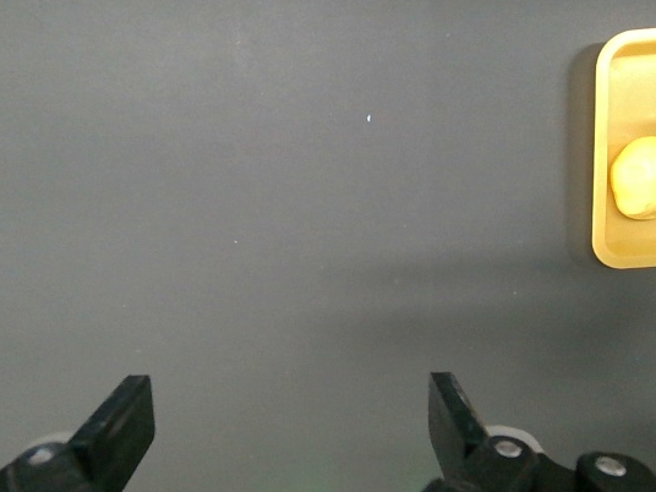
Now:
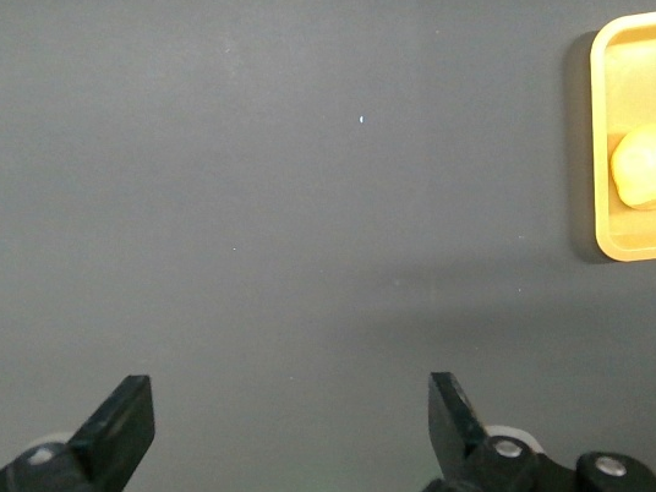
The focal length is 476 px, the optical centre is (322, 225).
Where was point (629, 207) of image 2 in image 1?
[625, 216]
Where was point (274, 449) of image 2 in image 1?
[267, 443]
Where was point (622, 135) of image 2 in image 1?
[622, 145]
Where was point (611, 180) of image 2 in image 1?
[609, 189]
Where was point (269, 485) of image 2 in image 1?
[260, 478]
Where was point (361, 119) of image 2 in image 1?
[369, 118]
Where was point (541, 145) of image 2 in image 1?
[543, 151]
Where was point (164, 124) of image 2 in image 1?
[170, 113]
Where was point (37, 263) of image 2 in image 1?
[33, 249]
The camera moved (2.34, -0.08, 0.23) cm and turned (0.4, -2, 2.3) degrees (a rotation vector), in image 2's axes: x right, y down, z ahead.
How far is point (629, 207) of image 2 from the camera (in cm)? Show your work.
Match in image 1: (625, 216)
Lens distortion: small
With the camera's turn undone = (625, 216) rotated by (-0.4, 2, -2.3) degrees = (648, 206)
Disparity in x = 648 - 629 = 19 px
Pixels from centre = 648 - 322 = 326 px
Depth = (focal length · move right - pixels from centre · move ahead) / disparity = (476 · 2.34 - 326 · 0.23) / 19 = (1113.84 - 74.98) / 19 = 1038.86 / 19 = 54.7 cm
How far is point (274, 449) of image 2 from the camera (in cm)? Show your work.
Match in image 1: (267, 443)
Lens distortion: small
With the camera's turn undone = (267, 443) rotated by (-0.4, 2, -2.3) degrees = (292, 448)
Disparity in x = 292 - 274 = 18 px
Pixels from centre = 292 - 322 = -30 px
Depth = (focal length · move right - pixels from centre · move ahead) / disparity = (476 · 2.34 - (-30) · 0.23) / 18 = (1113.84 - (-6.9)) / 18 = 1120.74 / 18 = 62.3 cm
